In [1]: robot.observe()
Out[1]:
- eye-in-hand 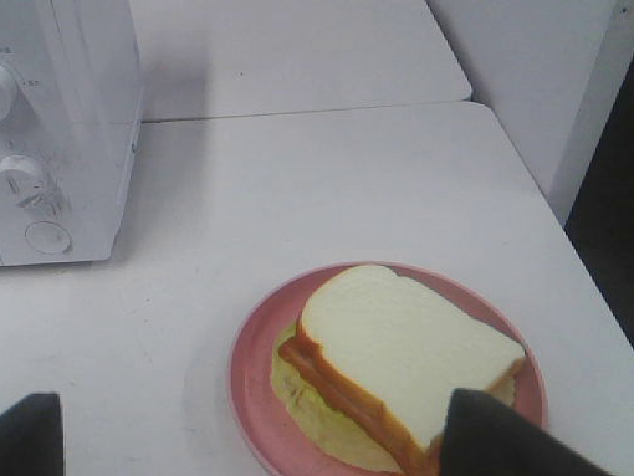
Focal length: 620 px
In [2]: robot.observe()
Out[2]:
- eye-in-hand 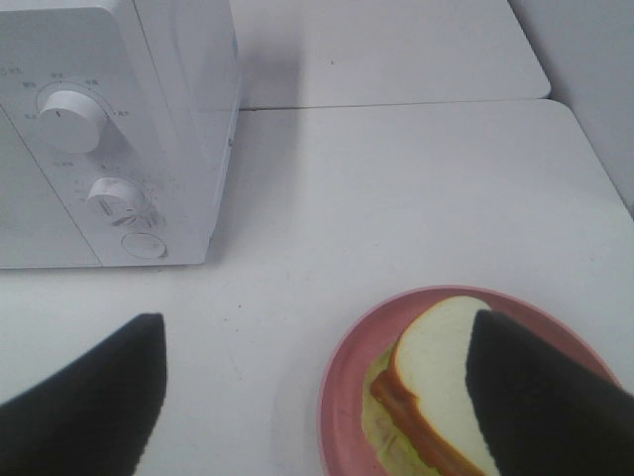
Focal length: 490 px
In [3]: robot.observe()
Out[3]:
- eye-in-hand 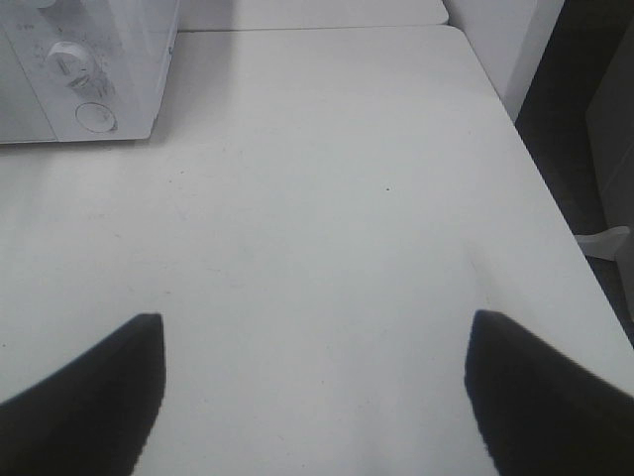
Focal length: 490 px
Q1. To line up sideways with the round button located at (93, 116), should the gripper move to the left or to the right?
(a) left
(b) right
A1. a

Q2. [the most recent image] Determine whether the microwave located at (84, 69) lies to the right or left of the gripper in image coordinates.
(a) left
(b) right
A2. a

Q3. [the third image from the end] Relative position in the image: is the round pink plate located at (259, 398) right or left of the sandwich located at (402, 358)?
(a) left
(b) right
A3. a

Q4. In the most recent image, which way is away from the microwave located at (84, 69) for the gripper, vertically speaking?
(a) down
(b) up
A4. a

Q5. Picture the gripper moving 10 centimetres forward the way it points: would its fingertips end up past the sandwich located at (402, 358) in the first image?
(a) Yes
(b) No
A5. b

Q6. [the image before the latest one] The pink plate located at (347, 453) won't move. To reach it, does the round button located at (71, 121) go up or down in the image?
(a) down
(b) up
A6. a

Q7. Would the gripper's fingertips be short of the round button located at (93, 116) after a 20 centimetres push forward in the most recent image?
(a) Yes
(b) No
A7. a

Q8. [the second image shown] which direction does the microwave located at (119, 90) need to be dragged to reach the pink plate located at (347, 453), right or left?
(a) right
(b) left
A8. a

